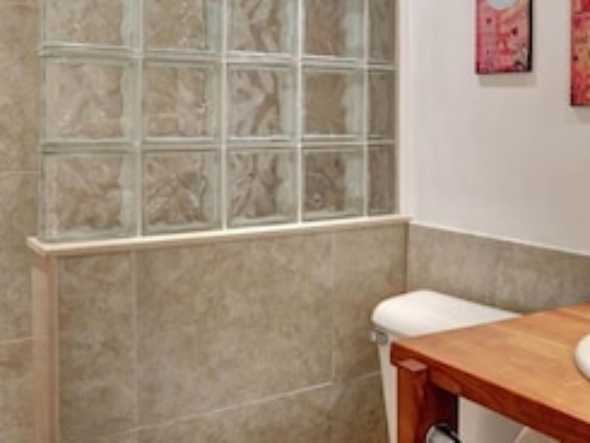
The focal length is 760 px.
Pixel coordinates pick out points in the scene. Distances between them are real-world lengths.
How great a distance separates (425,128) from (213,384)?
880 millimetres

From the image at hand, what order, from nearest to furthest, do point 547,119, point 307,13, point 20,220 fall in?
point 547,119
point 307,13
point 20,220

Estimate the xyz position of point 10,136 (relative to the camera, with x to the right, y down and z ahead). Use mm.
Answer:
(-885, -281, 2485)

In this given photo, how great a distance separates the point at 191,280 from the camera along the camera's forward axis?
193 cm

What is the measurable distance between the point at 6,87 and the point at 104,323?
1.02 m

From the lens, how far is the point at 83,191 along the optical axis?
184 cm

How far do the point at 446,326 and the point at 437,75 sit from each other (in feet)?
2.33

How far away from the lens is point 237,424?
80.1 inches

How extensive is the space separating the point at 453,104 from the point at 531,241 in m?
0.44

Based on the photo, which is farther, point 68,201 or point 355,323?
point 355,323

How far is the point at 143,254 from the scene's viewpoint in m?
1.86

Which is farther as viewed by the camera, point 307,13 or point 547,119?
point 307,13

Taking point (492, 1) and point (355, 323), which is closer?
point (492, 1)

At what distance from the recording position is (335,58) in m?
2.10

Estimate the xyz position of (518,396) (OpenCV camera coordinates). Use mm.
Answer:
(319, 242, 1093)

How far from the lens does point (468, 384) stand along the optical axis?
3.92ft

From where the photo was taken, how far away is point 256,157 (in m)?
2.04

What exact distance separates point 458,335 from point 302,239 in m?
0.77

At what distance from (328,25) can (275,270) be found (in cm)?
69

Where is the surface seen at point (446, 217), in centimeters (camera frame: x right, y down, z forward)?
(42, -1, 208)

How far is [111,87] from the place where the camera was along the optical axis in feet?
6.04

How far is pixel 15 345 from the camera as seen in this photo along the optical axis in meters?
2.58

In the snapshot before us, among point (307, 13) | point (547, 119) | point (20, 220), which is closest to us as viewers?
point (547, 119)
